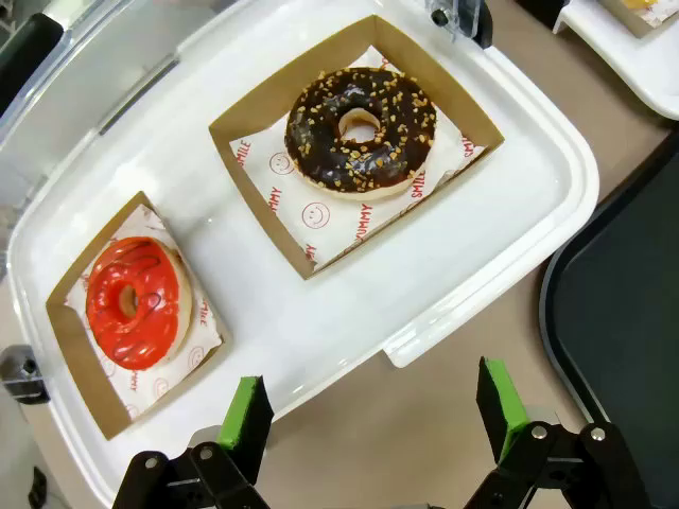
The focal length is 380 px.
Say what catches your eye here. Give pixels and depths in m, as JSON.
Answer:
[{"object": "red-glazed donut", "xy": [134, 300], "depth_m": 0.247}]

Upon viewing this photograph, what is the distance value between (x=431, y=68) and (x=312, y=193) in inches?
4.53

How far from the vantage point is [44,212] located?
30.1cm

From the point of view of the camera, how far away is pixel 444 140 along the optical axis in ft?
0.777

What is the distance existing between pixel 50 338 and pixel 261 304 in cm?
22.0

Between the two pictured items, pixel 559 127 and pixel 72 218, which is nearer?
pixel 559 127

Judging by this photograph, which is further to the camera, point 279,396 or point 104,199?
point 104,199

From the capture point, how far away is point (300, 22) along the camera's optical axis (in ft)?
0.909

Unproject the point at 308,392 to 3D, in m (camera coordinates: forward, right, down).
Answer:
(0.226, -0.019, 0.081)

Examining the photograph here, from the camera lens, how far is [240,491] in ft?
0.263

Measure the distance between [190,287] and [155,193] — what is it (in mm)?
94

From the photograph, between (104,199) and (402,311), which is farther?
(104,199)

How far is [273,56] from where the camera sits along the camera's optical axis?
277mm

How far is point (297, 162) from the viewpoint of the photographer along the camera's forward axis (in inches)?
8.85

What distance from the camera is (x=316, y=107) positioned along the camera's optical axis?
8.65 inches

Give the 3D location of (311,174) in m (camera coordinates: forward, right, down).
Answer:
(0.221, -0.016, -0.050)

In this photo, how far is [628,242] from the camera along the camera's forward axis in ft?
0.688

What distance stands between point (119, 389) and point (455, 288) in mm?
266
